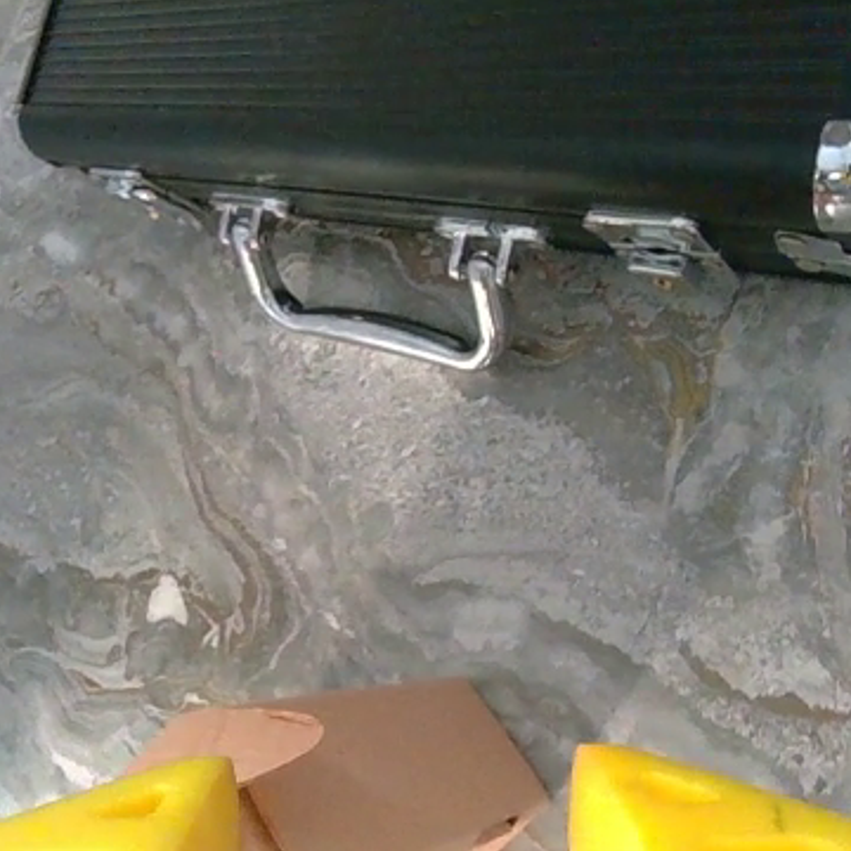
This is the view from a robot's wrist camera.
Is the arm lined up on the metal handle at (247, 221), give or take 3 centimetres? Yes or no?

no

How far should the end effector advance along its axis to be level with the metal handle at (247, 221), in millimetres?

232

